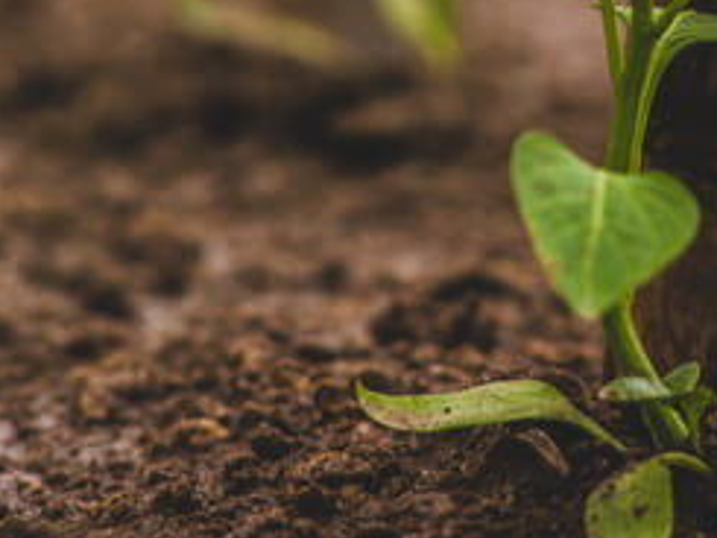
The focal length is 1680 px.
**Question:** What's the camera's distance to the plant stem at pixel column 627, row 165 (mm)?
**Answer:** 286mm

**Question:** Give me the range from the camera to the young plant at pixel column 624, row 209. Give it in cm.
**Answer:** 25.8cm

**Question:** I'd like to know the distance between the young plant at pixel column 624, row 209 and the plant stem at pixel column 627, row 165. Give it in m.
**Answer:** 0.029m

